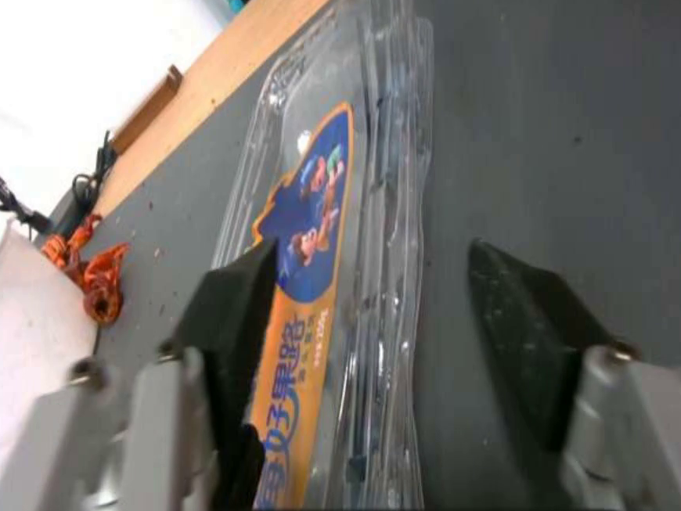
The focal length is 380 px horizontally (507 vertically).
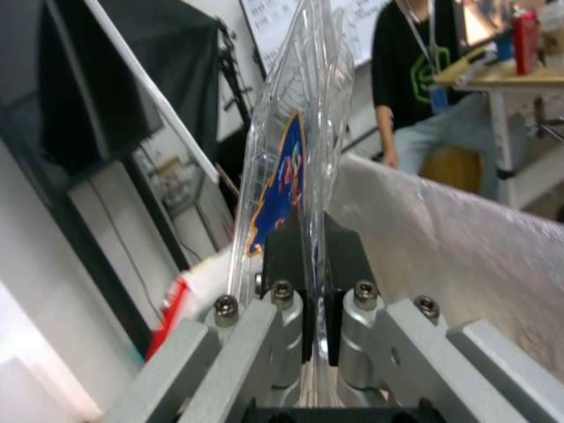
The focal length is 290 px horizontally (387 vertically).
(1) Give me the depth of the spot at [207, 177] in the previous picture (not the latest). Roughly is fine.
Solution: 34 centimeters
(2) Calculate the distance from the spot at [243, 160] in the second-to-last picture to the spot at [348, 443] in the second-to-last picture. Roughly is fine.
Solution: 22 centimeters
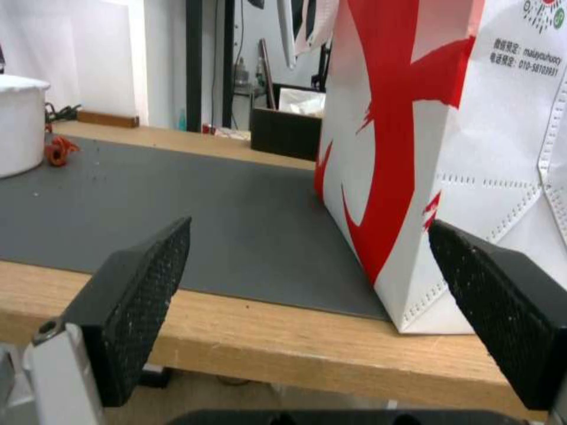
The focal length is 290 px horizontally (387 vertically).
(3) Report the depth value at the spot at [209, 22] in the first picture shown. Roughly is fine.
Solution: 70 centimeters
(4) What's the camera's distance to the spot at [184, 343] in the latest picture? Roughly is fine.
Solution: 20 centimeters
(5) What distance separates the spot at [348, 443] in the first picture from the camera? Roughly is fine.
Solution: 13 centimeters
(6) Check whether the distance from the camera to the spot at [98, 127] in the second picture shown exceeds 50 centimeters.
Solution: yes
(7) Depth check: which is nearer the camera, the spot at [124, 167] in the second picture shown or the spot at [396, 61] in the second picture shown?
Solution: the spot at [124, 167] in the second picture shown
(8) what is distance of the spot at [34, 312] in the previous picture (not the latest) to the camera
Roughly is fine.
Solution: 65 centimeters
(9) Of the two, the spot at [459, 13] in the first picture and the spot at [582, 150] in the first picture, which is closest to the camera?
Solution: the spot at [582, 150] in the first picture
